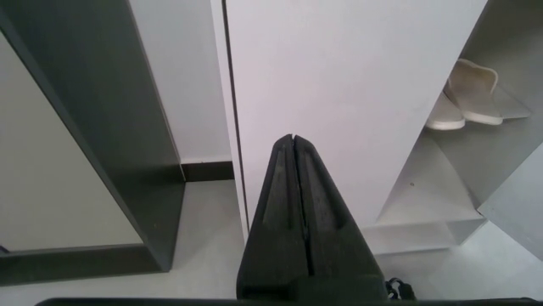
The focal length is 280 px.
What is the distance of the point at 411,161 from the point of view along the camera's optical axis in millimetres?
666

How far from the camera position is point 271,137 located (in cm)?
34.3

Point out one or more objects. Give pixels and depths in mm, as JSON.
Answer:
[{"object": "white slippers", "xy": [465, 93], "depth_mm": 476}]

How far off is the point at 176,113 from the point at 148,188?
20.0 cm

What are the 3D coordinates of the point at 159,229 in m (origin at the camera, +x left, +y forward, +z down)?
(0.226, 0.577, 0.148)

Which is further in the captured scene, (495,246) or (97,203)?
(495,246)

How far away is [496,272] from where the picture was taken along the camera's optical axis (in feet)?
2.04

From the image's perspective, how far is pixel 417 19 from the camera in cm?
25.8

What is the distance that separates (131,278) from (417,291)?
0.63 m

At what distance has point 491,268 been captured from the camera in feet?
2.06

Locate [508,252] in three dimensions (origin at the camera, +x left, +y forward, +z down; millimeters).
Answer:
(-554, 651, 221)

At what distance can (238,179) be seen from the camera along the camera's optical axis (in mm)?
394

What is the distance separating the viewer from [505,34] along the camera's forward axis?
0.51m

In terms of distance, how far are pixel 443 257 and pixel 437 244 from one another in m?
0.04

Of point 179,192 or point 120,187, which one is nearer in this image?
point 120,187

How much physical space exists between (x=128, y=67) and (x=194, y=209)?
40.1 centimetres

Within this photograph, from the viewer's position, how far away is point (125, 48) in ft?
1.49

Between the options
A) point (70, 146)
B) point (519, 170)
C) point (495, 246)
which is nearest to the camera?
point (70, 146)
